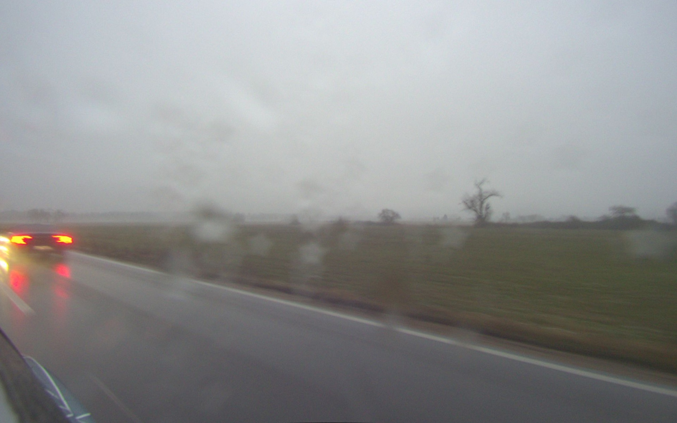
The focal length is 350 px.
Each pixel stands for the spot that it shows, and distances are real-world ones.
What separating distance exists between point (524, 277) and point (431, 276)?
4.15 m

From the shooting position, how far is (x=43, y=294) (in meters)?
12.1

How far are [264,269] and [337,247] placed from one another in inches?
662

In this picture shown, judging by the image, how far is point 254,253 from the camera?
1085 inches

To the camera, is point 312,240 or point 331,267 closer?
point 331,267

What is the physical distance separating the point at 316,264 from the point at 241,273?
505cm

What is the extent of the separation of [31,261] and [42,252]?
0.41 metres

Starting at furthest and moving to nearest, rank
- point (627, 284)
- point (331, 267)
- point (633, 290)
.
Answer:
1. point (331, 267)
2. point (627, 284)
3. point (633, 290)

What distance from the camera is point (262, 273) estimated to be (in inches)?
693

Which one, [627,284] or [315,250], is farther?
[315,250]

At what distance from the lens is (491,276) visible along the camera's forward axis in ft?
53.1

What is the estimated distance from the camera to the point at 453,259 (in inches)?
919

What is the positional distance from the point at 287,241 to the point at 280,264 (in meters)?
23.5

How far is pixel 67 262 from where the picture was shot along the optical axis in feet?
42.3

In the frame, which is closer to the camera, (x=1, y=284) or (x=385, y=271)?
(x=1, y=284)

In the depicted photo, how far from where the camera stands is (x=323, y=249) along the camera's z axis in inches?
1287

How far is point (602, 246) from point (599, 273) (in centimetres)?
1887

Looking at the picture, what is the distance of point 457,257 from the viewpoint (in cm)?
2573

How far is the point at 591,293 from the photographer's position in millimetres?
12783

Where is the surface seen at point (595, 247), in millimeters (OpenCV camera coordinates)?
(23856, 3322, 32038)

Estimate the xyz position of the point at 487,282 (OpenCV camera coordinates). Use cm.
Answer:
(667, 301, 1518)

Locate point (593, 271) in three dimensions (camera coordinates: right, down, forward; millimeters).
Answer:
(13138, 3023, 17764)

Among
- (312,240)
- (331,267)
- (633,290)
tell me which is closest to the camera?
(633,290)
